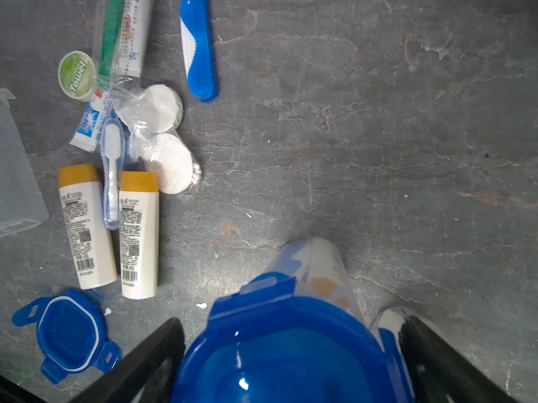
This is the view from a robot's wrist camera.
(1) Needed: the hand-frame displacement taking the fingertips to the round white soap @ (163, 97).
Solution: 5.1 in to the left, 2.9 in up, 7.0 in forward
